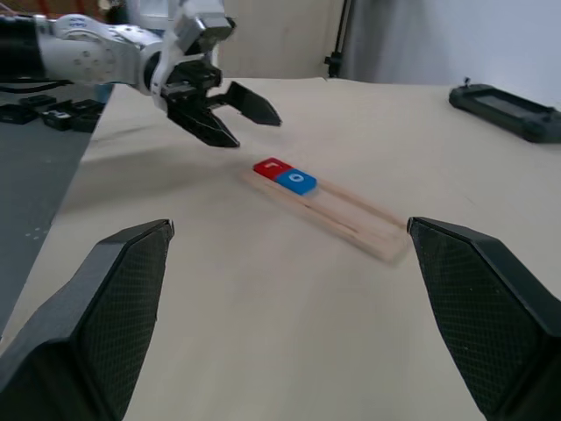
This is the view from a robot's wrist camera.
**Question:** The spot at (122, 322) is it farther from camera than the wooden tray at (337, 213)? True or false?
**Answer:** False.

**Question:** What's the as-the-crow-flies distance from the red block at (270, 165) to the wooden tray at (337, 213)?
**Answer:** 0.105 metres.

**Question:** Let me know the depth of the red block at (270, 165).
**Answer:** 0.398 metres.

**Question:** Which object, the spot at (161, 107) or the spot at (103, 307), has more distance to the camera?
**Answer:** The spot at (161, 107).

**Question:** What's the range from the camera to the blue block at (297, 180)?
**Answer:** 0.376 metres.

